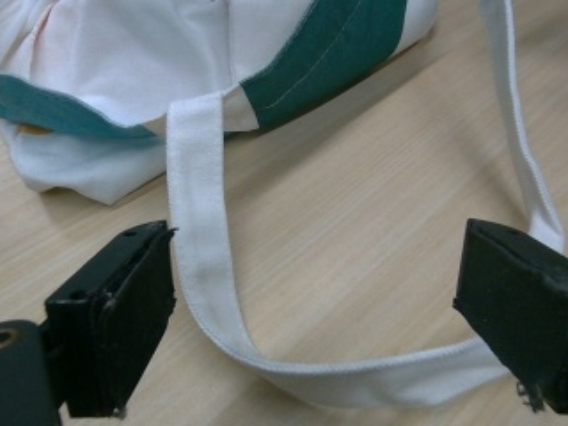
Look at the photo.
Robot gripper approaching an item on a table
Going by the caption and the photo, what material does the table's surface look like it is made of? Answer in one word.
Wood

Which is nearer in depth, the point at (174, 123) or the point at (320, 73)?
Should be the point at (174, 123).

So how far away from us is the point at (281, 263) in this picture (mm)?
That's 171mm.

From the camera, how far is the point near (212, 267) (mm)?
Looks like 157mm.

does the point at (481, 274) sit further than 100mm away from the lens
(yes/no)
No

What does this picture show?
A robot gripper's two dark fingers are above a light wood-look surface, where a white and teal fabric item with a long white strap is lying.

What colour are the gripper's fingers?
Black

